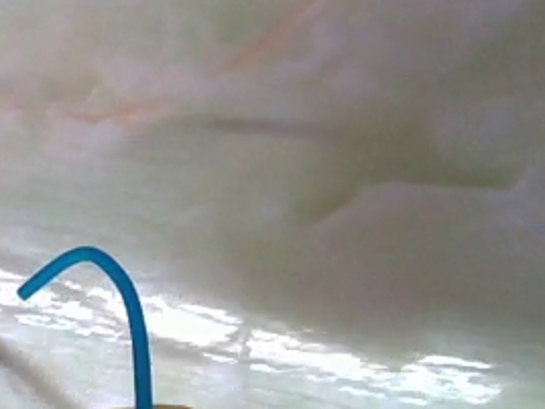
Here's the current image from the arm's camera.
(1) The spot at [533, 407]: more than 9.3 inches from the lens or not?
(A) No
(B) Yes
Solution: (A) No
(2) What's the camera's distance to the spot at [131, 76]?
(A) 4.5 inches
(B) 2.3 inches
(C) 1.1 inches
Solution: (A) 4.5 inches
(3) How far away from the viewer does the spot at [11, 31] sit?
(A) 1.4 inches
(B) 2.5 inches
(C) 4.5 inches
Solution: (C) 4.5 inches
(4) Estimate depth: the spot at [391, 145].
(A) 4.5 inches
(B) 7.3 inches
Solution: (A) 4.5 inches
